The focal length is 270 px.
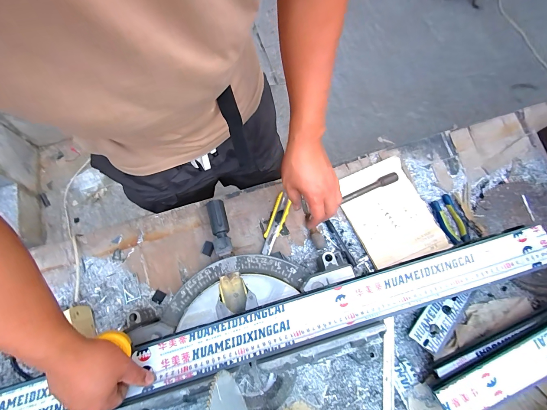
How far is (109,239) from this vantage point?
0.62 m

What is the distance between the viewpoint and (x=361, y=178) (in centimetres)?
68.0

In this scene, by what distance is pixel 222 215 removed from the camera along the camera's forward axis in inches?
23.10

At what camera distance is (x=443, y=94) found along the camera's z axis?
147.1 cm

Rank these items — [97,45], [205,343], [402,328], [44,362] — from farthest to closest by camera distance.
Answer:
[402,328]
[205,343]
[44,362]
[97,45]

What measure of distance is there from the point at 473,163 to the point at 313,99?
0.51 metres

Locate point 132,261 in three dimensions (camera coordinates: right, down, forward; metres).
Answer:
(-0.328, 0.132, 0.609)

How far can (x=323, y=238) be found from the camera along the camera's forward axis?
62.1 cm

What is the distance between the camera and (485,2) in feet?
5.48

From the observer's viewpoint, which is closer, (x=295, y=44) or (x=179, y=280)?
(x=295, y=44)

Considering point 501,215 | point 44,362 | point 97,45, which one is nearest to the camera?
point 97,45

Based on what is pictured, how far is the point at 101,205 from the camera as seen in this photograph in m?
1.39

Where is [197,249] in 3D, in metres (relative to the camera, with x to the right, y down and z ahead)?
(-0.177, 0.104, 0.616)

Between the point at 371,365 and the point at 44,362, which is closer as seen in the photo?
the point at 44,362

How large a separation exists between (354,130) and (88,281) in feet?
4.56

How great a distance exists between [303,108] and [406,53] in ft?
5.25

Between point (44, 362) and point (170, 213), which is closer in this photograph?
point (44, 362)

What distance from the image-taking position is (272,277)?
1.727ft

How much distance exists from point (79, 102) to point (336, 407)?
2.064ft

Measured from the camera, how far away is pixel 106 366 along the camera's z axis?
1.213ft

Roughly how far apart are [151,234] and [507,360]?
73.8 centimetres

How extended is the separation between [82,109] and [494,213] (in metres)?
0.81

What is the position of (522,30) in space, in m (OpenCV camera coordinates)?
(1.357, -0.952, 1.532)
